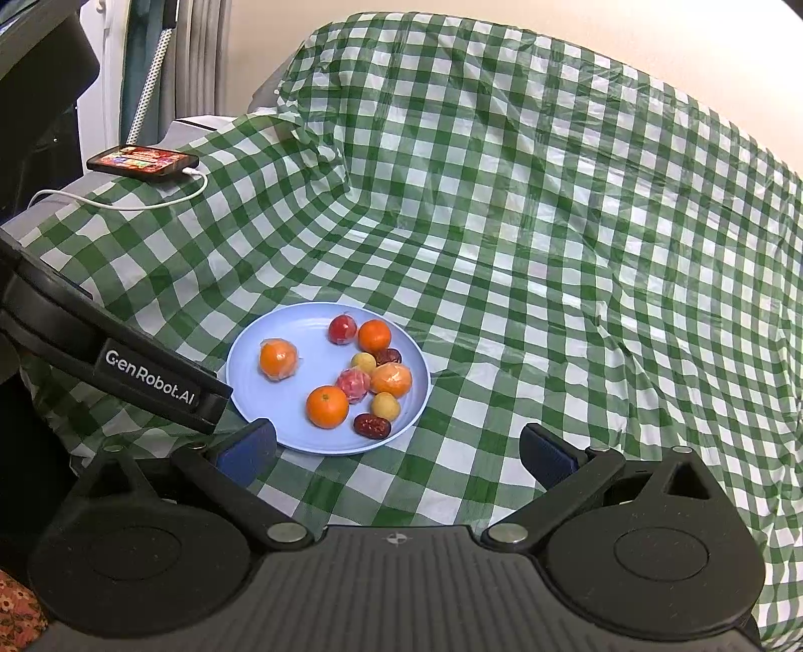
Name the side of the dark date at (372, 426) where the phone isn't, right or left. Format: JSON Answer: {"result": "right"}
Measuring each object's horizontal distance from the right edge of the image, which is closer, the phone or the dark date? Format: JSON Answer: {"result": "the dark date"}
